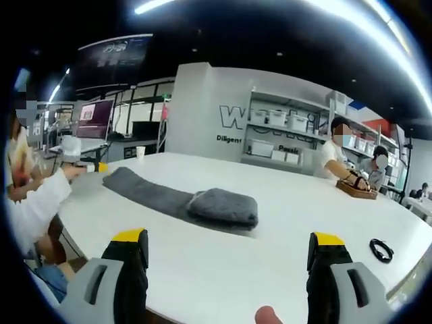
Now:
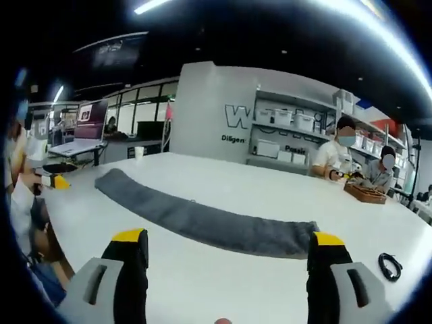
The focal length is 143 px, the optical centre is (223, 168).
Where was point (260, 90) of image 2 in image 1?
[255, 91]
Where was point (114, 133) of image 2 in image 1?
[110, 133]
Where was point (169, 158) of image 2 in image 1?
[172, 158]
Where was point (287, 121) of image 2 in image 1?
[281, 121]
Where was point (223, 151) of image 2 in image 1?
[218, 151]
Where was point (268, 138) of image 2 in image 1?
[262, 138]
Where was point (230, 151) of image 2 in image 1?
[225, 151]
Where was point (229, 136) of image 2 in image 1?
[223, 136]
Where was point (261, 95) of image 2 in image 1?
[256, 96]
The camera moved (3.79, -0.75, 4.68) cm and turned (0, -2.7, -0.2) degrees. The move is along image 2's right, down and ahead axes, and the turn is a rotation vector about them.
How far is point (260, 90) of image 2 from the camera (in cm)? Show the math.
In image 1: (255, 91)
Lens distortion: too large to triangulate
Estimated depth ≈ 197.5 cm
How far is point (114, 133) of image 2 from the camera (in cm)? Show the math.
In image 1: (110, 133)
Lens distortion: too large to triangulate
Estimated depth ≈ 225.0 cm
